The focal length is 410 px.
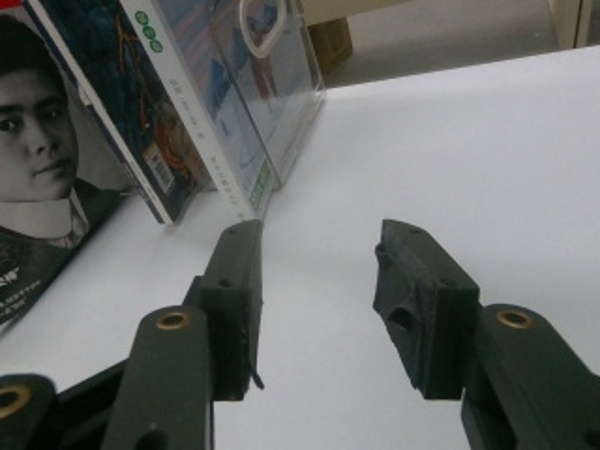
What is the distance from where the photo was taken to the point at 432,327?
0.075 meters

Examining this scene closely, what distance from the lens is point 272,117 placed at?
1.060 ft

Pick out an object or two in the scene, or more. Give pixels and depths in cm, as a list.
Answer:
- portrait magazine (0, 160): 29.9 cm

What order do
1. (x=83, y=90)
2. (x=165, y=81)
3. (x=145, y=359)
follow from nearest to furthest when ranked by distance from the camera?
(x=145, y=359), (x=165, y=81), (x=83, y=90)

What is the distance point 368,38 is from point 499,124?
2.023 m

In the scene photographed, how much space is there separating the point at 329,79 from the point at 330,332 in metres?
1.874

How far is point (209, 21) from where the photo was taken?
0.791 feet

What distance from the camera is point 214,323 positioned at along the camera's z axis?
7.5 cm

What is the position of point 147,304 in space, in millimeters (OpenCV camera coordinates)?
(-111, 58, 292)

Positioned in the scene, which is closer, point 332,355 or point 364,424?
point 364,424

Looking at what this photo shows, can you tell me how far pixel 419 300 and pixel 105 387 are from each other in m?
0.058

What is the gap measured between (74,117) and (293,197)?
199 millimetres

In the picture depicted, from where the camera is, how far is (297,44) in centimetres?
36.5

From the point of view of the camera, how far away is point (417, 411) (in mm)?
189

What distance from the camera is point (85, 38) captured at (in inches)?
9.74

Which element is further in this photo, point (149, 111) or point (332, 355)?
point (149, 111)

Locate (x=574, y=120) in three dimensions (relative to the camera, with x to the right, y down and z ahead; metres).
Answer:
(0.189, -0.072, 0.287)

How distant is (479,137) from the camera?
0.304 m
